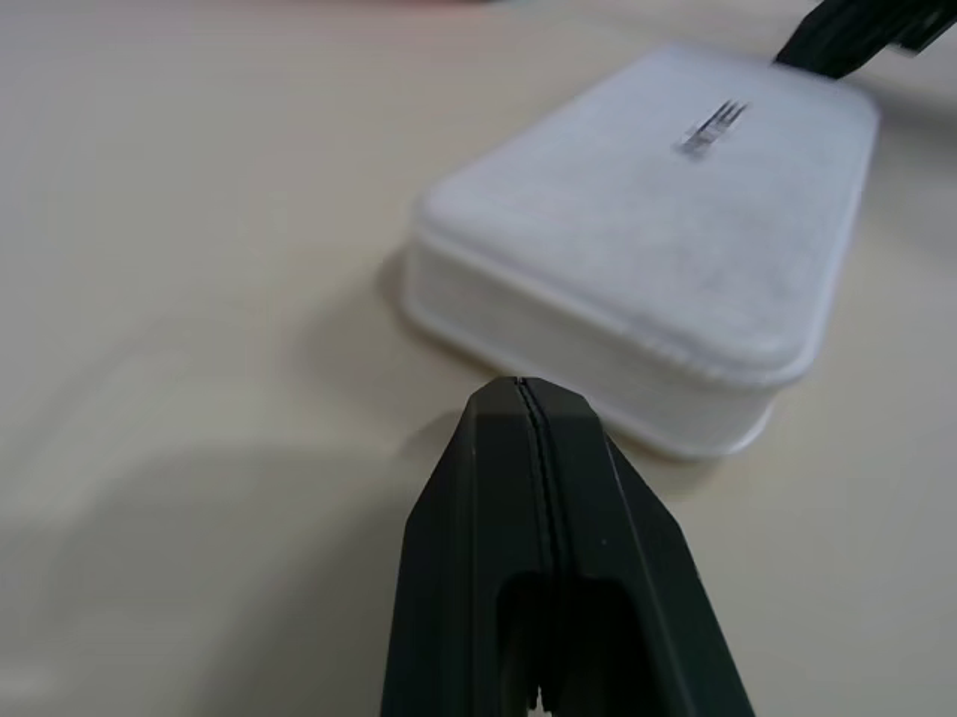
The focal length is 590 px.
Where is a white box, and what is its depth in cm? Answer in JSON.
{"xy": [639, 254], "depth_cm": 10.1}
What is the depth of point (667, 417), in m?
0.101
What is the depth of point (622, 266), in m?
0.098
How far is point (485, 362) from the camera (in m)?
0.117
